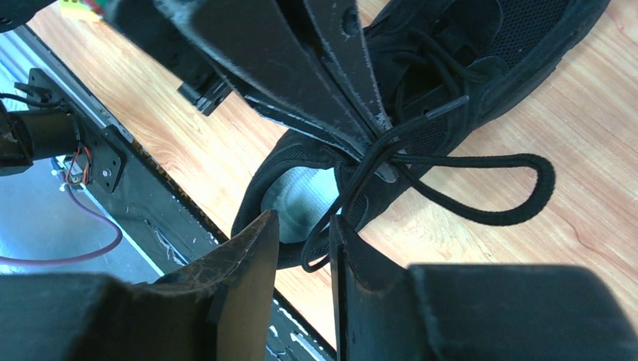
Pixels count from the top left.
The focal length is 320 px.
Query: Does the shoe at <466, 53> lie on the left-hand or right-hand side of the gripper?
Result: Right.
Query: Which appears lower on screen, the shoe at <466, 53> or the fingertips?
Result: The fingertips.
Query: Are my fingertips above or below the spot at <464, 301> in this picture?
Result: Above.
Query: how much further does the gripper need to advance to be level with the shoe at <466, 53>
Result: 7.1 cm.
